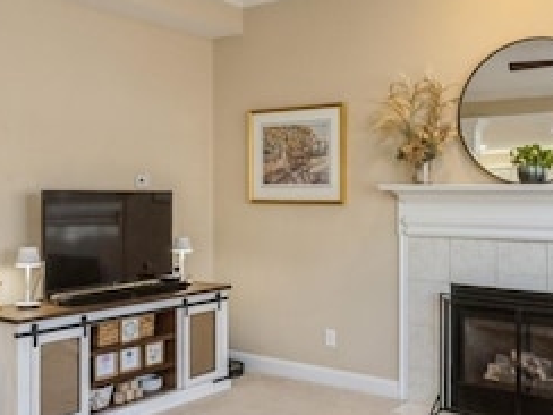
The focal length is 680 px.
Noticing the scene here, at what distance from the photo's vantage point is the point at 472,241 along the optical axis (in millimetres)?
4606

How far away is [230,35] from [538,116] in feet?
8.48

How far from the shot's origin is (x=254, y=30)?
5.63 m

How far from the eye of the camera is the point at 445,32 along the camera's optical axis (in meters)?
4.72

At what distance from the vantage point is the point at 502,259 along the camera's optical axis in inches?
178

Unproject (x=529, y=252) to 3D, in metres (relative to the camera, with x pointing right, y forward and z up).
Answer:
(1.59, 4.42, -0.28)

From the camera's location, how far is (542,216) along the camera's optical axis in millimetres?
4342

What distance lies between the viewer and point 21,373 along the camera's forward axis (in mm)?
3741

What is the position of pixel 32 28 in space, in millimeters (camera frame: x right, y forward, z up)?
(-1605, 4387, 1179)

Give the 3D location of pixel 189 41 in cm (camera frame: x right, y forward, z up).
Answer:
(-74, 566, 139)

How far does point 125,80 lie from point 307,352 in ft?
8.28

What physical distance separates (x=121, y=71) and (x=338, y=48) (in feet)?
5.42

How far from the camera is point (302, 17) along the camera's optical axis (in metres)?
5.38

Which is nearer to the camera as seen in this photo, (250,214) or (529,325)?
(529,325)

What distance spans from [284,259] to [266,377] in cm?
95

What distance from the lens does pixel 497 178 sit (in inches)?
178

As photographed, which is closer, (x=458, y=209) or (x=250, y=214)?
(x=458, y=209)

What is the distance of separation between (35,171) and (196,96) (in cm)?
174

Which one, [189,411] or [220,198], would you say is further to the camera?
[220,198]

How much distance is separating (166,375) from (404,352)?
168 cm

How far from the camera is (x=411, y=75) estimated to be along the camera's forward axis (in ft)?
16.0
